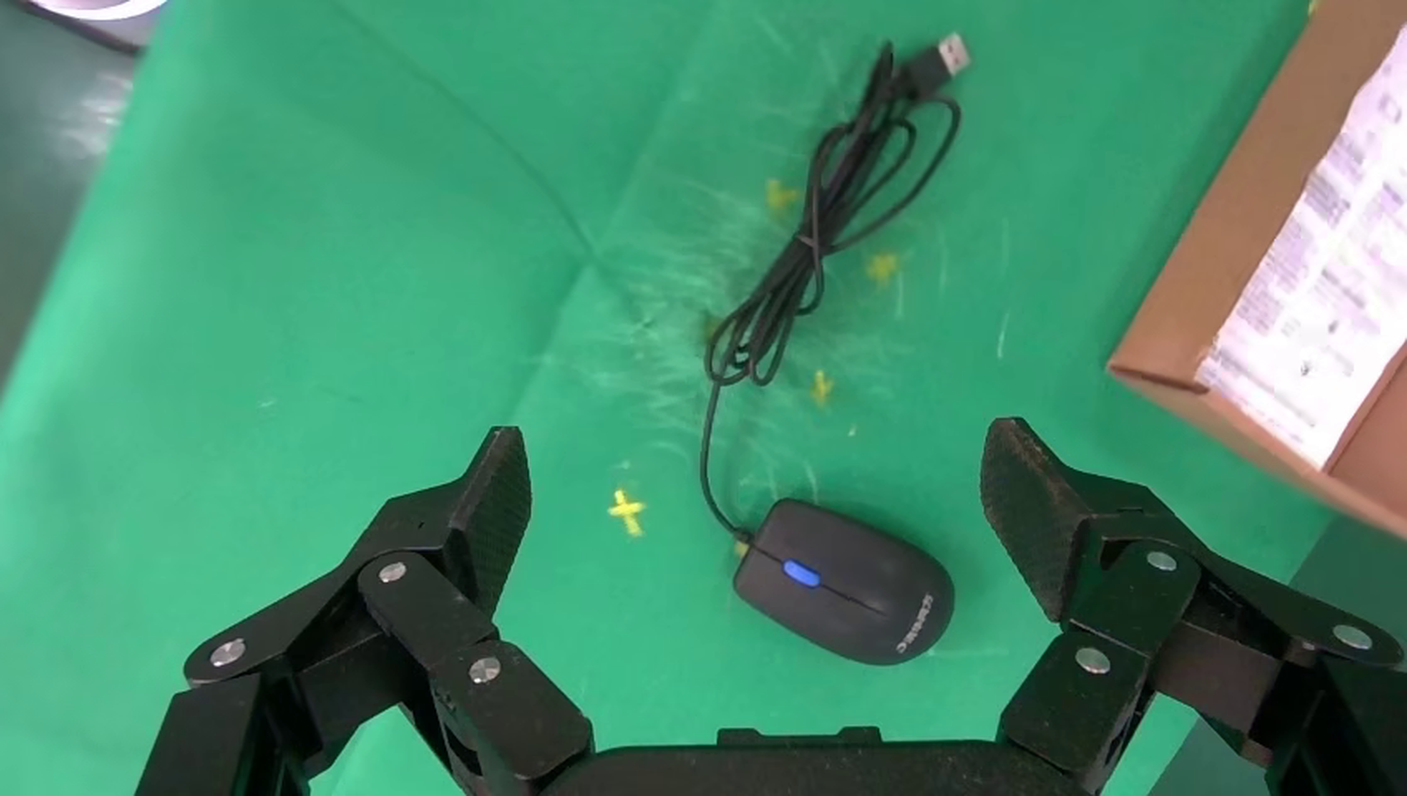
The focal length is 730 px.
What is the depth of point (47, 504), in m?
0.253
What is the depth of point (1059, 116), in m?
0.309
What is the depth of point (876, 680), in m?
0.361
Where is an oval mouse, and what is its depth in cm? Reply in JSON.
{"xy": [845, 582], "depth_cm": 30.8}
